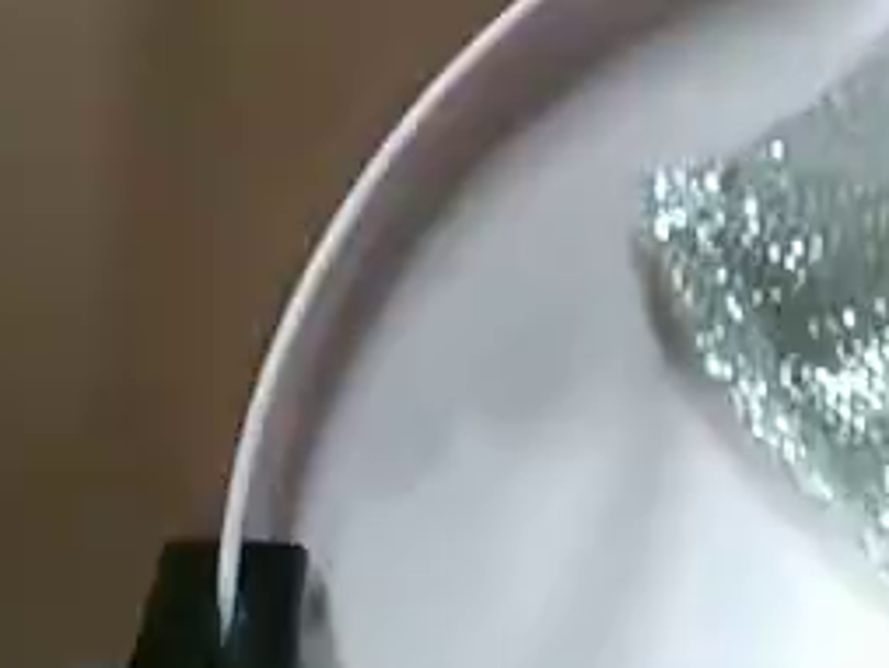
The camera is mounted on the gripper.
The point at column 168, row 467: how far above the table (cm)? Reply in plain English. It's 0.0 cm up.
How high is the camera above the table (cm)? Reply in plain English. It's 15.6 cm up.
